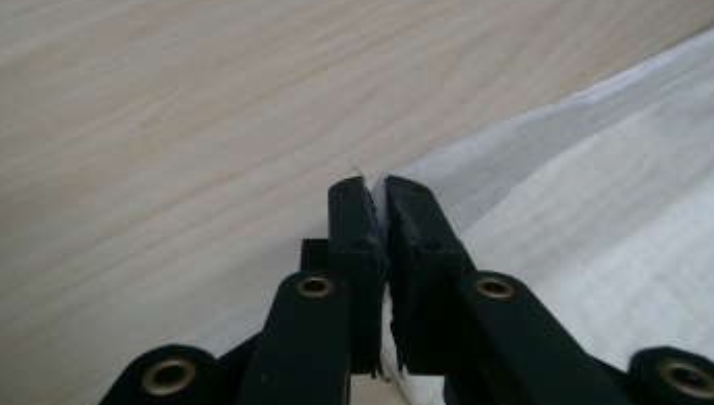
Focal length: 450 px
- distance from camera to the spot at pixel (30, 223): 18.6 centimetres
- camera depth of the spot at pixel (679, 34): 25.3 centimetres
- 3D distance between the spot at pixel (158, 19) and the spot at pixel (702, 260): 29.3 centimetres
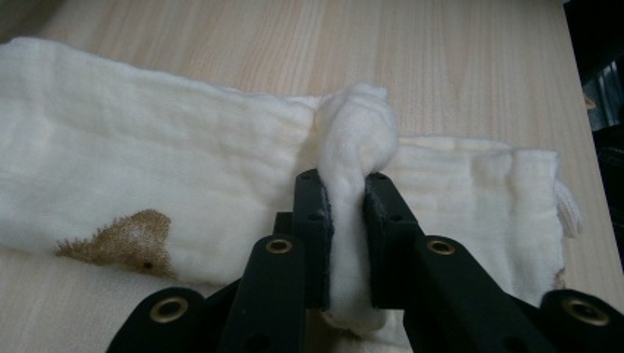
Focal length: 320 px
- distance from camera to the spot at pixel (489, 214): 10.4 centimetres
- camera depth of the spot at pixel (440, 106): 14.4 centimetres
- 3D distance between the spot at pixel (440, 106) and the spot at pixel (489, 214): 6.0 centimetres
